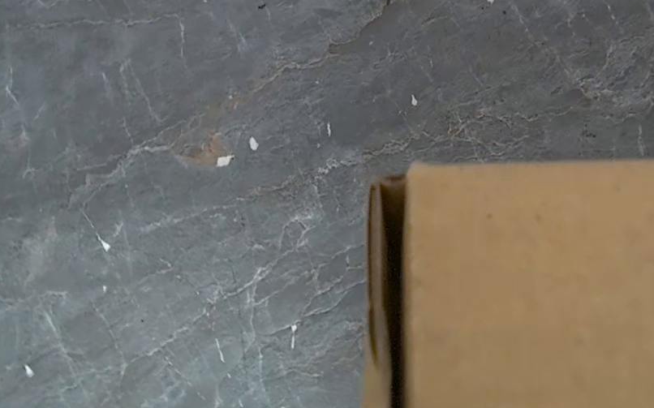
Report the depth value at point column 604, row 6. Answer in cm.
Answer: The camera is 22.7 cm from point column 604, row 6.
Compute the depth of point column 166, row 265 in camera coordinates. Answer in cm.
Answer: Its depth is about 24.6 cm.
Along the viewing direction, how far away is point column 330, row 239? Answer in cm.
Answer: I'd estimate 23.7 cm.
I want to know how far point column 557, row 157 is from the camera. Answer in cm.
Answer: I'd say 22.5 cm.
In three-dimensional space, how far apart are point column 604, row 6 and point column 109, row 392? Answer in cm.
Answer: That's roughly 26.3 cm.
